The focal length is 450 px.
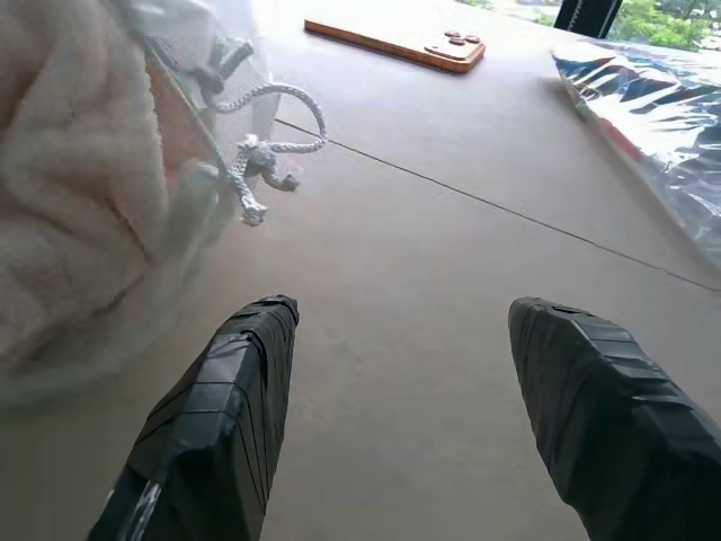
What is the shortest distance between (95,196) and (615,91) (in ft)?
1.03

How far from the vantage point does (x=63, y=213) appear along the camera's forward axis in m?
0.10

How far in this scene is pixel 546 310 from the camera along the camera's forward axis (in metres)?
0.08

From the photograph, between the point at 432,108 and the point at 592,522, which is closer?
the point at 592,522

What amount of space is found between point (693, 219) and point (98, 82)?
0.25 m

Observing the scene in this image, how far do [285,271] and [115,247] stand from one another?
65 mm

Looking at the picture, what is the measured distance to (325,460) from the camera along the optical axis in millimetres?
116

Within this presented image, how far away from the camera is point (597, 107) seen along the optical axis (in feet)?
0.94

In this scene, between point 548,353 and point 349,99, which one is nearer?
point 548,353

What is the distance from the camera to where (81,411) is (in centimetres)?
11.6

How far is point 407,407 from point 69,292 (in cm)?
9.6

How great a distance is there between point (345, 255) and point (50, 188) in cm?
10.3

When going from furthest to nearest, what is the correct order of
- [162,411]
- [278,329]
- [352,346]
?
[352,346], [278,329], [162,411]

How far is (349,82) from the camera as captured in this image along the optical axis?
11.72 inches

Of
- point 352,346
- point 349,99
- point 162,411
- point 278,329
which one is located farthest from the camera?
point 349,99

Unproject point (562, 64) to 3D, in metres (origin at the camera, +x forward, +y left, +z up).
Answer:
(0.333, -0.161, 0.162)

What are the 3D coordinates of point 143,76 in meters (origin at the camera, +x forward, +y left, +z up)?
(0.102, 0.048, 0.047)

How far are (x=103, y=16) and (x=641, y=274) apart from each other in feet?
0.69

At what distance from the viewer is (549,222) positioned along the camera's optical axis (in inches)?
8.24

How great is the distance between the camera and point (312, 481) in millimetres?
111

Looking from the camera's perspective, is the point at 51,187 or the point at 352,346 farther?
the point at 352,346

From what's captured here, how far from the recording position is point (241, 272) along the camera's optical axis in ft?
0.53

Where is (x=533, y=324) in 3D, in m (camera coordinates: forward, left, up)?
(0.088, -0.036, -0.009)
